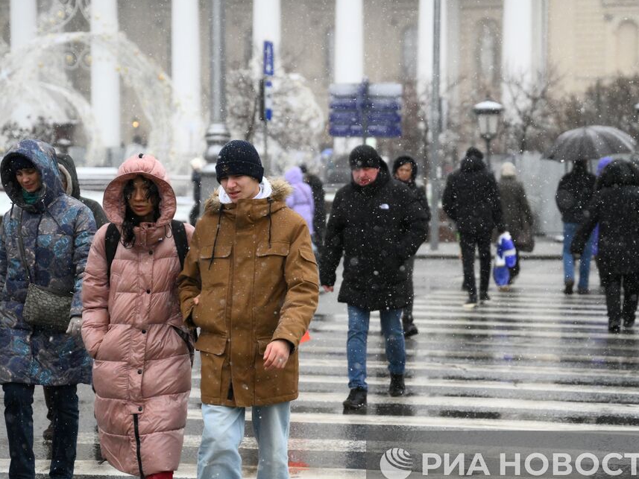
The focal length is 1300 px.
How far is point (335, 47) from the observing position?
2644 inches

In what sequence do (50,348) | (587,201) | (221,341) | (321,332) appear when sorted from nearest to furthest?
(221,341)
(50,348)
(321,332)
(587,201)

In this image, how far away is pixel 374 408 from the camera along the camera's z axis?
31.5 ft

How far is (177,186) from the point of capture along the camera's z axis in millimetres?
44541

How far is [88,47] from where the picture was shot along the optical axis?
64485 millimetres

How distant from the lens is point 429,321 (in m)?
15.4

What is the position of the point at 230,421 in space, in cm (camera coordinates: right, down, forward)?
(-39, 79, 566)

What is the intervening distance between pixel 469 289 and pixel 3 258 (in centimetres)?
1095

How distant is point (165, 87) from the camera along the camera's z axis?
43.7 m

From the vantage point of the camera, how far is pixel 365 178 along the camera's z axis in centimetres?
983

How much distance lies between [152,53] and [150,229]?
63903 millimetres

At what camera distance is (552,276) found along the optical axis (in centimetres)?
2300

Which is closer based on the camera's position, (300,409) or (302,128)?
(300,409)

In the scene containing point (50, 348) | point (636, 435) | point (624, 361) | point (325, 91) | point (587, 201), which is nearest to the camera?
point (50, 348)

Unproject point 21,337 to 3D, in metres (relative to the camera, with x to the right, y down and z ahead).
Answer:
(-1.54, 0.51, 6.79)

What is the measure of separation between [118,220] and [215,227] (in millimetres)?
477

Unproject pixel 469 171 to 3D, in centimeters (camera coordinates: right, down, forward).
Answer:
(192, -87, 1669)

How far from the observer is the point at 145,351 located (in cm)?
583

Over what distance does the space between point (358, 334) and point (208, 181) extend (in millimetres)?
16289

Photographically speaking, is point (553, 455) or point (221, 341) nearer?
point (221, 341)

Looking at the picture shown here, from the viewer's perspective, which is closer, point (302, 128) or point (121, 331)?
point (121, 331)

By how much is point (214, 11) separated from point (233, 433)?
20.1 meters

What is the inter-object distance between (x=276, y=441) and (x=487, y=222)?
11105mm
